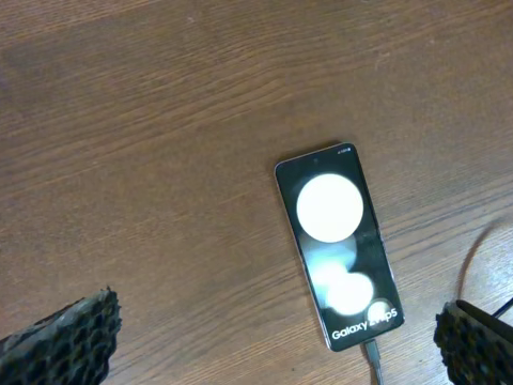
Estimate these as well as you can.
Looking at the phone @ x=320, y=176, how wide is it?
Approximately 7.0 cm
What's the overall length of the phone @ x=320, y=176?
Approximately 16.4 cm
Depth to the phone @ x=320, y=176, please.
Approximately 28.4 cm
